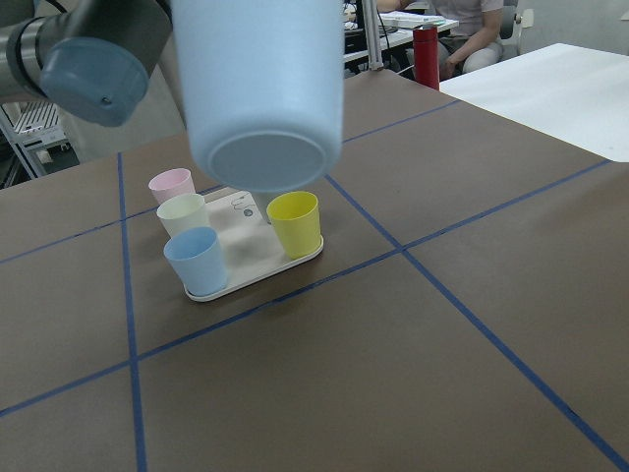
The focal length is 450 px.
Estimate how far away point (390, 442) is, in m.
0.437
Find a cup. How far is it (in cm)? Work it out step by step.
Location: (193, 253)
Edges: (186, 231), (207, 294)
Size in pixels = √((207 - 186)² + (294 - 231)²) = 66 px
True size ≈ 9.8 cm
Distance = focal length · true size / size in pixels = 450 · 9.8 / 66 = 66.8 cm
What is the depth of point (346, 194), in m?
0.829
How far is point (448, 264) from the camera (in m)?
0.626
